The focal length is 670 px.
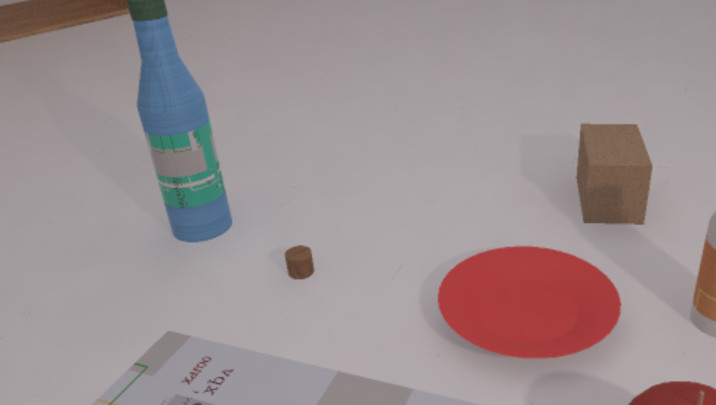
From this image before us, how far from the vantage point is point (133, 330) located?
22.49 inches

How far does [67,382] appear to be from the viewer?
0.525 meters

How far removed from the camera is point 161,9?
59.6cm

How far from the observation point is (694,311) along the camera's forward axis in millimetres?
498

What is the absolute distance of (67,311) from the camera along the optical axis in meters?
0.604

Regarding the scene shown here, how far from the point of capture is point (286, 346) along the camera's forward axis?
533 millimetres

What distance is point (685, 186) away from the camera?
68.6 cm

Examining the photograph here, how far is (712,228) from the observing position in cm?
46.1

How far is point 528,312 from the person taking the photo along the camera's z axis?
20.86 inches
